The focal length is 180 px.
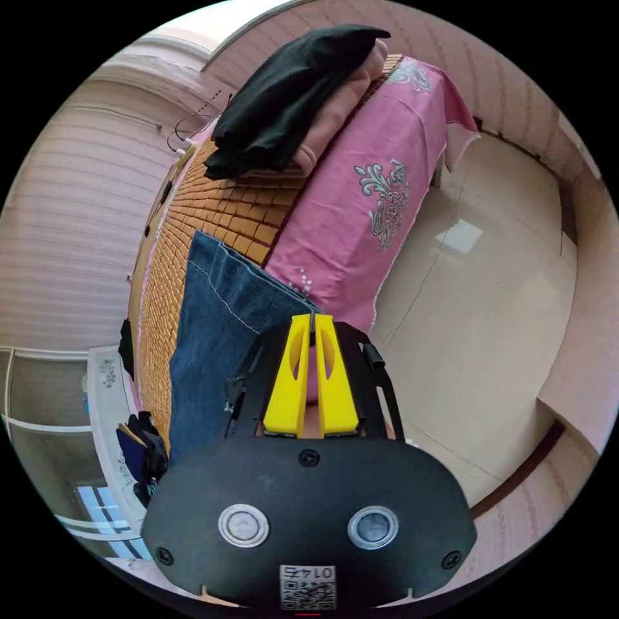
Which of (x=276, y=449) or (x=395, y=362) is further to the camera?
(x=395, y=362)

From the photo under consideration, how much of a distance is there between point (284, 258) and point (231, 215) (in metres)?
0.165

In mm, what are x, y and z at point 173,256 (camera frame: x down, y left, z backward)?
(-189, 447, -469)

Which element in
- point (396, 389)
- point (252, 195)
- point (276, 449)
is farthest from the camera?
point (396, 389)

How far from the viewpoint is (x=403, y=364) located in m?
0.648

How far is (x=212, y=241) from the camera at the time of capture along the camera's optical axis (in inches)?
10.79

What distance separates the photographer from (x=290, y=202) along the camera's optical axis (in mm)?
205

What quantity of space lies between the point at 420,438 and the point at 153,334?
3.968ft

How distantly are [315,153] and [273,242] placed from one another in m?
0.124

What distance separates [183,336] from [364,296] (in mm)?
385

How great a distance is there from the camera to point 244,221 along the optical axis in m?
0.256

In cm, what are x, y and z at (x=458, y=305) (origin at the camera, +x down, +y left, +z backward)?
(-3.8, -55.1, -54.6)

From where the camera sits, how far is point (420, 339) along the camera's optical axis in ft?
2.032

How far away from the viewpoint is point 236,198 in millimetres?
276

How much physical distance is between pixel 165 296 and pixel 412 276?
907mm

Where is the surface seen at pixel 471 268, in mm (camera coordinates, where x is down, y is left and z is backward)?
(-179, -613, -517)

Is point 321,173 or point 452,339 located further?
point 452,339

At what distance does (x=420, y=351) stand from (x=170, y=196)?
4.890 ft

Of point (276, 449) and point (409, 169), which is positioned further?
point (409, 169)

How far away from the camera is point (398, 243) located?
1.148 feet

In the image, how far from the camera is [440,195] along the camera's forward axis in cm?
56.4

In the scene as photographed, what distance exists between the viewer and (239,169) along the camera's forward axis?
18.6 centimetres

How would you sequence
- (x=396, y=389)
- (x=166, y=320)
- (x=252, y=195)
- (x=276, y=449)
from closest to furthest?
(x=276, y=449) < (x=252, y=195) < (x=166, y=320) < (x=396, y=389)
